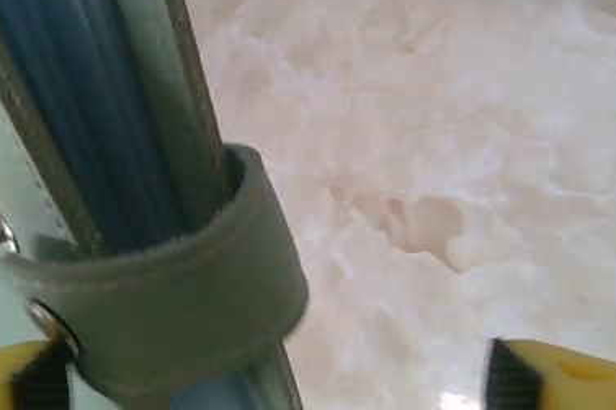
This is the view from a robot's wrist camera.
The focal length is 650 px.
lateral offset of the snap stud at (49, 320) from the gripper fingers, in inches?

1.2 to the left

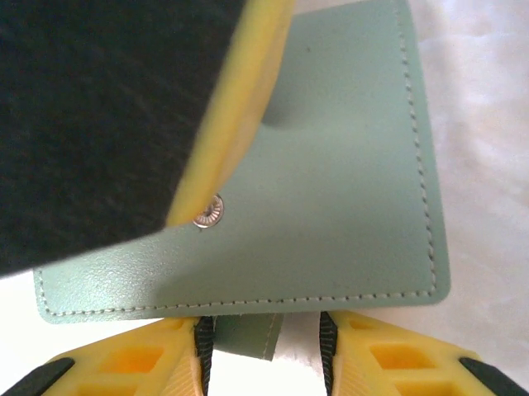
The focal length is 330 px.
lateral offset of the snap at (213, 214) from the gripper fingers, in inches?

0.5 to the left

